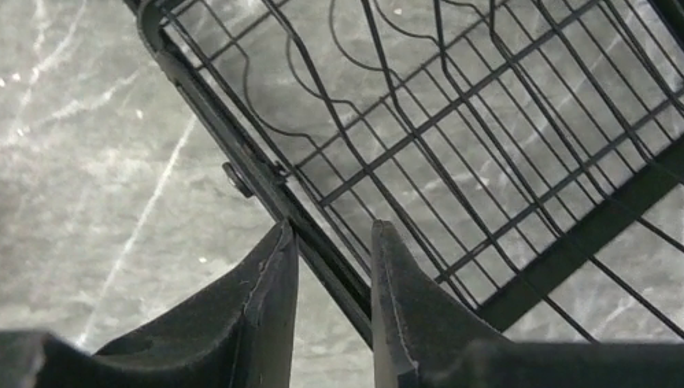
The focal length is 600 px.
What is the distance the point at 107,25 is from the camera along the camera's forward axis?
1.308 feet

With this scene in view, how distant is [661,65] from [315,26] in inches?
9.93

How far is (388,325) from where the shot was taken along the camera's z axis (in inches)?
3.33

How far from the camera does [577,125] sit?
0.423 metres

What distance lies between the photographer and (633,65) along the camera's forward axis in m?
0.422

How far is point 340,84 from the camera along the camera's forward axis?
408 millimetres

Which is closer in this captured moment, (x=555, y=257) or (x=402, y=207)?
(x=555, y=257)

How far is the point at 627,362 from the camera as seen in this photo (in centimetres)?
3.3

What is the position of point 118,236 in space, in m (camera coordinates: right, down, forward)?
(-0.151, 0.028, 0.408)

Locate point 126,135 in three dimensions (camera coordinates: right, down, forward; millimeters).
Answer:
(-145, -40, 404)

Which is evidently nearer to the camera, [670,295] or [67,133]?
[67,133]

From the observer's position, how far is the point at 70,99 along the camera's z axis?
401mm

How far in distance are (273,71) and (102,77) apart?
0.116 m

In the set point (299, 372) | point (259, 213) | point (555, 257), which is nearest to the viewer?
point (299, 372)

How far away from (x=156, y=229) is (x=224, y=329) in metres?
0.348

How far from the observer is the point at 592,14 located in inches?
16.48

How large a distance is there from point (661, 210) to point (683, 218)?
0.018 m

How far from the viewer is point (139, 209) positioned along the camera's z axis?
0.408m

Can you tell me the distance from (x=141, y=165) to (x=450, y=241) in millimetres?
219

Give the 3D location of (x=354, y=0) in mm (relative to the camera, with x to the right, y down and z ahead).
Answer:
(8, -131, 395)

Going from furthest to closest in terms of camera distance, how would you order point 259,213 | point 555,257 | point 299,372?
point 259,213 > point 555,257 > point 299,372

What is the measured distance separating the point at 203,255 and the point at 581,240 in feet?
0.827
